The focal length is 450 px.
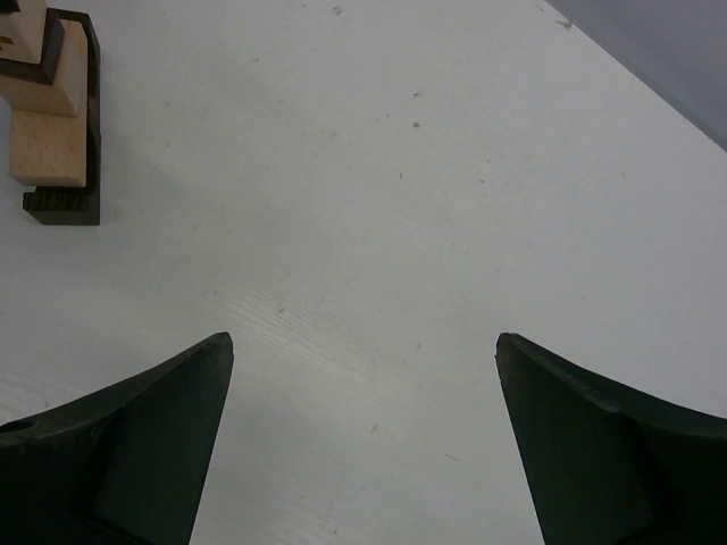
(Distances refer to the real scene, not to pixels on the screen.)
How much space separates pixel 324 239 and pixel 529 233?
0.564 ft

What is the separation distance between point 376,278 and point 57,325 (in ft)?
0.631

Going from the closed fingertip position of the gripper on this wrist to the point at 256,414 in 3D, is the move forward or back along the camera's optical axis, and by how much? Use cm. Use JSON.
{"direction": "forward", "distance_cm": 12.5}

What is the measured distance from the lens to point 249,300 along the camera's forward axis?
0.283m

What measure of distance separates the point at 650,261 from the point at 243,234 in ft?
1.166

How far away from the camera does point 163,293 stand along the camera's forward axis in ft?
0.873

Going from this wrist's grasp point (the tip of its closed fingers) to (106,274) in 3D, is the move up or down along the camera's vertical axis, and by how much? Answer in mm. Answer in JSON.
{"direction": "up", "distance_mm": 21}

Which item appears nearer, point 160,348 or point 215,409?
point 215,409

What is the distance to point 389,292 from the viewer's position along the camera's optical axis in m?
0.317

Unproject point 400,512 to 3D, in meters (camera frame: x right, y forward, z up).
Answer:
(0.018, 0.295, -0.155)

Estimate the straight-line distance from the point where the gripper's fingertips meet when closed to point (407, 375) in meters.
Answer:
0.172

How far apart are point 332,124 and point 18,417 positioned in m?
0.256

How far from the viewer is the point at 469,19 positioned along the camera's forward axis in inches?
14.64

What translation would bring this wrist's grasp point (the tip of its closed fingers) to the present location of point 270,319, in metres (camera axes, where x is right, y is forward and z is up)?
(-0.064, 0.137, -0.008)

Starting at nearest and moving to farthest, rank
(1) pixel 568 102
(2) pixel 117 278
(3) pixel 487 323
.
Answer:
(2) pixel 117 278 < (3) pixel 487 323 < (1) pixel 568 102

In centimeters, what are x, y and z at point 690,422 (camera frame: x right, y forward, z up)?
(5.2, 7.2, -2.3)

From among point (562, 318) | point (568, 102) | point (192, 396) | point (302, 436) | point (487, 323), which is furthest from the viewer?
point (568, 102)

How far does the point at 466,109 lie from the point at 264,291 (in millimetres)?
216

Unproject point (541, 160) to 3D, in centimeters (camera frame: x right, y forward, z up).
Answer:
(14.3, 37.7, 10.1)

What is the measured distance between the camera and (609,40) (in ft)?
1.424

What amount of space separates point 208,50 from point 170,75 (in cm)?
3.1

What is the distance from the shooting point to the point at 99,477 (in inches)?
2.94

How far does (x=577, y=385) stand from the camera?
0.096m

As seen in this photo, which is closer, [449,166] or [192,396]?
[192,396]

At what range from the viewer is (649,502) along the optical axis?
0.070 meters

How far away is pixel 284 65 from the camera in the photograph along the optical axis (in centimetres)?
31.0

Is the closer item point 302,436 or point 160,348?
point 160,348
